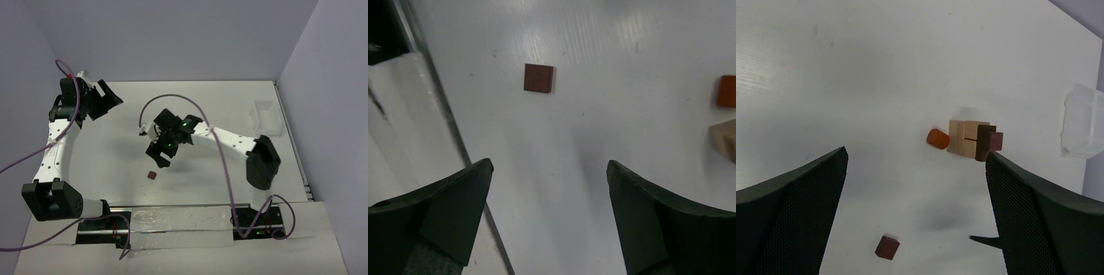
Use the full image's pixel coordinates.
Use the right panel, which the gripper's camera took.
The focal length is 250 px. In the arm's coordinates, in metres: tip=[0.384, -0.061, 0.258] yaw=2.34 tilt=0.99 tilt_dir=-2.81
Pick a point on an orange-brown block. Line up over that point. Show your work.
Orange-brown block: at (937, 138)
Spot straight below the gripper: (825, 130)
Offset right in the image ≈ 0.178 m
Offset up in the image ≈ -0.016 m
Image right, in the arm's axes = (cos(yaw), sin(yaw)) = (cos(2.34), sin(2.34)) = (-0.696, 0.718)
Image up, in the arm's axes = (-sin(yaw), cos(yaw)) = (-0.718, -0.696)
Move = offset right · image right + offset up · image up = 0.178 · (-0.696, 0.718) + (-0.016) · (-0.718, -0.696) = (-0.112, 0.139) m
New position = tip + move = (0.384, -0.061) + (-0.112, 0.139) = (0.272, 0.078) m
Distance to move = √((-0.112)² + 0.139²) = 0.179 m
Lined up to begin with (within 0.02 m)? 0.179 ≥ 0.02, so no
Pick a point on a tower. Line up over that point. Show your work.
Tower: at (968, 138)
Spot straight below the gripper: (825, 130)
Offset right in the image ≈ 0.223 m
Offset up in the image ≈ -0.015 m
Image right, in the arm's axes = (cos(yaw), sin(yaw)) = (cos(2.34), sin(2.34)) = (-0.696, 0.718)
Image up, in the arm's axes = (-sin(yaw), cos(yaw)) = (-0.718, -0.696)
Move = offset right · image right + offset up · image up = 0.223 · (-0.696, 0.718) + (-0.015) · (-0.718, -0.696) = (-0.144, 0.171) m
New position = tip + move = (0.384, -0.061) + (-0.144, 0.171) = (0.240, 0.110) m
Distance to move = √((-0.144)² + 0.171²) = 0.224 m
Lined up to begin with (within 0.02 m)? 0.224 ≥ 0.02, so no
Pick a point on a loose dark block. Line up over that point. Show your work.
Loose dark block: at (886, 248)
Spot straight below the gripper: (825, 130)
Offset right in the image ≈ 0.094 m
Offset up in the image ≈ -0.196 m
Image right, in the arm's axes = (cos(yaw), sin(yaw)) = (cos(2.34), sin(2.34)) = (-0.696, 0.718)
Image up, in the arm's axes = (-sin(yaw), cos(yaw)) = (-0.718, -0.696)
Move = offset right · image right + offset up · image up = 0.094 · (-0.696, 0.718) + (-0.196) · (-0.718, -0.696) = (0.075, 0.204) m
New position = tip + move = (0.384, -0.061) + (0.075, 0.204) = (0.459, 0.143) m
Distance to move = √(0.075² + 0.204²) = 0.217 m
Lined up to begin with (within 0.02 m)? 0.217 ≥ 0.02, so no
